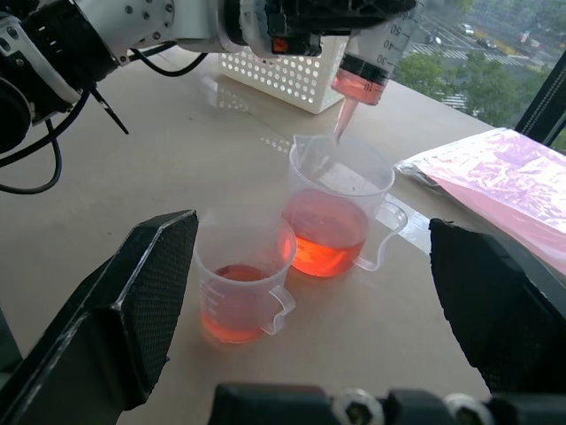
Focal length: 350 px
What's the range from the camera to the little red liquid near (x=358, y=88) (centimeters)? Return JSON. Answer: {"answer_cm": 24.7}
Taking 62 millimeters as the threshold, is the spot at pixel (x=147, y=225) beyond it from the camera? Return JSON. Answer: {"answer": true}
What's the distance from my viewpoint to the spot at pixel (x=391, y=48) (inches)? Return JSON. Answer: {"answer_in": 9.0}
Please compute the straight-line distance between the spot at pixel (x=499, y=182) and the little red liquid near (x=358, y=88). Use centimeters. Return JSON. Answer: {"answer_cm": 33.4}
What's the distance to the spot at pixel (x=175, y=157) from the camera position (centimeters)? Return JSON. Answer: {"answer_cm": 43.4}
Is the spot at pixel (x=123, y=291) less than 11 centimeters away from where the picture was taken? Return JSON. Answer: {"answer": true}
